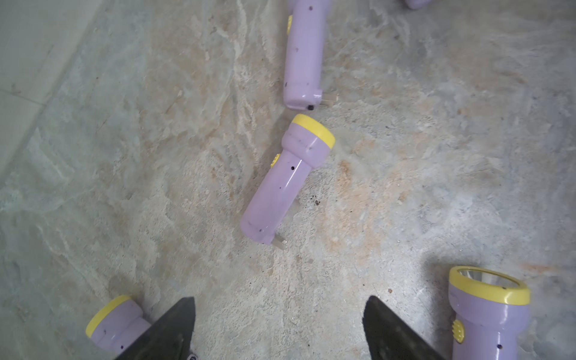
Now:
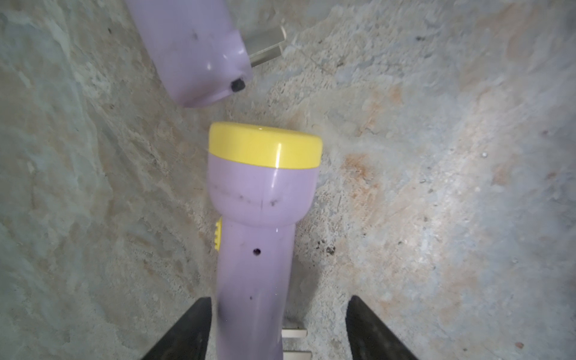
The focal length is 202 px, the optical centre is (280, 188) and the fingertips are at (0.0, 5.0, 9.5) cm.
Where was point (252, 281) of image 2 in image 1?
[284, 183]
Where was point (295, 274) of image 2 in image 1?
[294, 208]
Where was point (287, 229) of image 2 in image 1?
[309, 166]
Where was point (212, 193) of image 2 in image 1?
[285, 136]
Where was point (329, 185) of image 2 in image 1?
[329, 169]
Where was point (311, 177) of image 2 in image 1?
[327, 151]
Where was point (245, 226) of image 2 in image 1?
[293, 155]
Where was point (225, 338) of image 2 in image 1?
[258, 206]
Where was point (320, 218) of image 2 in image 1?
[318, 184]
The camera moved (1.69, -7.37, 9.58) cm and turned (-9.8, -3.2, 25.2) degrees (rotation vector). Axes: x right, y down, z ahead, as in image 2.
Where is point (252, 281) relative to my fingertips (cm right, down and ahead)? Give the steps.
Same point in image 1: (284, 183)
Lens distortion: small
Without the rotation = (284, 183) rotated by (9.8, 3.2, -25.2) degrees = (285, 145)
Shift in y = 145 - 281 = -136 px
Pixels from centre = 145 - 188 = -43 px
Depth = (focal length * move down - pixels from centre * move ahead) / shift = (202 * (-7.37) - (-43) * 9.58) / (-136) = (-1488.74 - (-411.94)) / (-136) = -1076.8 / (-136) = 7.9 cm
Right of the camera ~ -1.1 cm
Down from the camera ~ 3.4 cm
Offset = (right, down, depth) - fingertips = (-1.1, 3.4, 7.9) - (0.0, 5.0, 9.5) = (-1.1, -1.6, -1.6) cm
Between the fingers? no
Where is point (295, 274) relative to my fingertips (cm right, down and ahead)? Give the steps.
Same point in image 1: (294, 208)
Lens distortion: small
Without the rotation = (294, 208) rotated by (9.8, 3.2, -25.2) degrees = (305, 164)
Shift in y = 164 - 274 = -110 px
Pixels from centre = 164 - 188 = -24 px
Depth = (focal length * move down - pixels from centre * move ahead) / shift = (202 * (-7.37) - (-24) * 9.58) / (-110) = (-1488.74 - (-229.92)) / (-110) = -1258.82 / (-110) = 11.4 cm
Right of the camera ~ 0.9 cm
Down from the camera ~ 4.6 cm
Offset = (right, down, depth) - fingertips = (0.9, 4.6, 11.4) - (0.0, 5.0, 9.5) = (0.9, -0.4, 1.9) cm
Between the fingers? no
